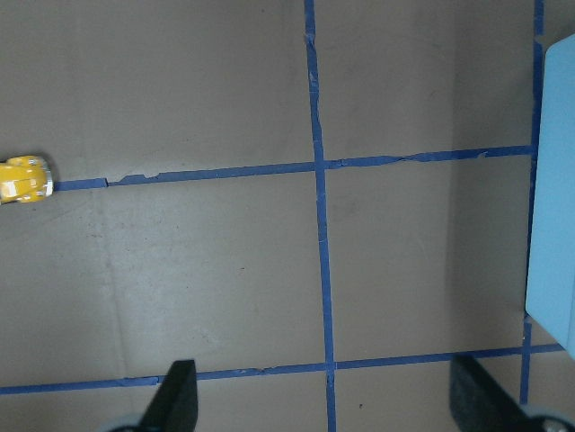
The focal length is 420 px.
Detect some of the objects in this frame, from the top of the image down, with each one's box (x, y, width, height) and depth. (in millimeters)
- light blue box: [526, 35, 49, 323], 436 mm
- yellow toy car: [0, 156, 54, 48], 429 mm

